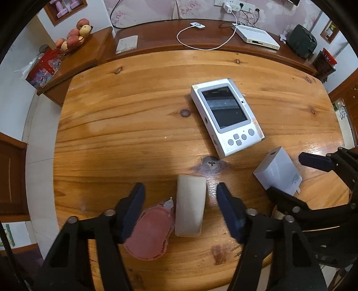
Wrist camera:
the white rounded block at (191,208) width, estimated	0.9 in
lens-to-white rounded block at (191,208) distance	4.1 in
nearer of the dark sideboard at (170,34) and the round wooden table at (134,125)	the round wooden table
3D distance between the dark sideboard at (170,34) and the white rounded block at (191,208)	35.4 in
